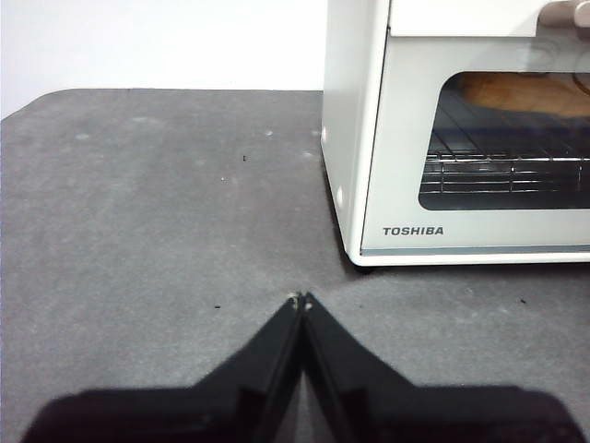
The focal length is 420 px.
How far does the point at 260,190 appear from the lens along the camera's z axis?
417mm

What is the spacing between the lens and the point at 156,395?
5.6 centimetres

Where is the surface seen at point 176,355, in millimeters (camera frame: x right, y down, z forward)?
(-74, 79, 249)

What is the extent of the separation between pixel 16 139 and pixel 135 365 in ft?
1.341

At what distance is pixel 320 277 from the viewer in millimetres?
310

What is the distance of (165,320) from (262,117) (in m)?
0.383

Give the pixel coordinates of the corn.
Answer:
(521, 92)

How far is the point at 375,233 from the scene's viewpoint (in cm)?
28.0

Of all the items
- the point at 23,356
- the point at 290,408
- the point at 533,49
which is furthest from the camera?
the point at 23,356

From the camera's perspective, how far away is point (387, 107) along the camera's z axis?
0.231m

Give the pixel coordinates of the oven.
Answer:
(462, 138)

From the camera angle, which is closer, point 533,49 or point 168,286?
point 533,49

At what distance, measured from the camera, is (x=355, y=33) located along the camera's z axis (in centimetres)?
25.9

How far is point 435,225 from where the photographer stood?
276 mm

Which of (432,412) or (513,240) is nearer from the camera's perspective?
(432,412)

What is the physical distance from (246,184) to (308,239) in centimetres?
11.3

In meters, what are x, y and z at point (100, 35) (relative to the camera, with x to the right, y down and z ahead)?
(-0.312, -0.289, 0.651)

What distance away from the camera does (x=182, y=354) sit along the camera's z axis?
0.250 metres

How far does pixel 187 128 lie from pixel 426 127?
386mm
